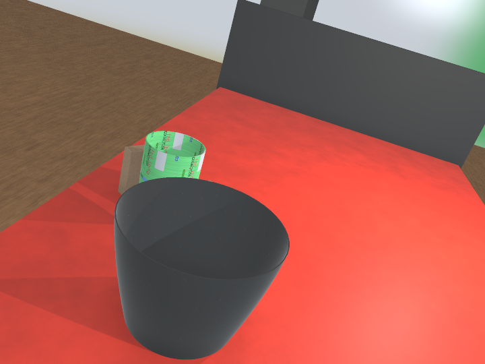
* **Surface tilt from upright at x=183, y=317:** 11 deg
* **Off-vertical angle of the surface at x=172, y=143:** 1 deg
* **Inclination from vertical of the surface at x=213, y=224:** 11 deg
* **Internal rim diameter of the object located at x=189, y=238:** 18.3 centimetres
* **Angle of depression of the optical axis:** 25 deg
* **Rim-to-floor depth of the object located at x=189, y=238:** 12.8 centimetres
